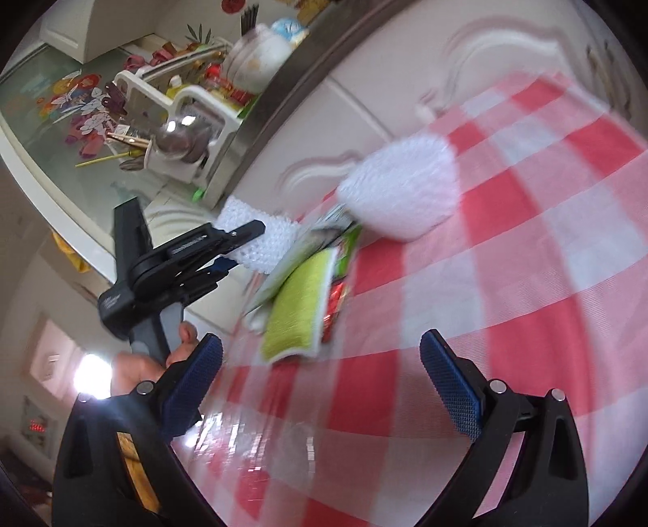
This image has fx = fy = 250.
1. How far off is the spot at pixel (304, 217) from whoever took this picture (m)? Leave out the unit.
0.469
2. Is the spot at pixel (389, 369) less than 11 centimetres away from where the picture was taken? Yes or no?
no
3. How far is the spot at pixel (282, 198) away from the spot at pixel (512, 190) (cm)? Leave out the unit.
45.4
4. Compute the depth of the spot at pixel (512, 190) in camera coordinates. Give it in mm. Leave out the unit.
128
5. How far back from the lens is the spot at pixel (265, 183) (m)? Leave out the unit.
0.495
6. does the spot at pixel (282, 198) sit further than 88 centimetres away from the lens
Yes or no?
no
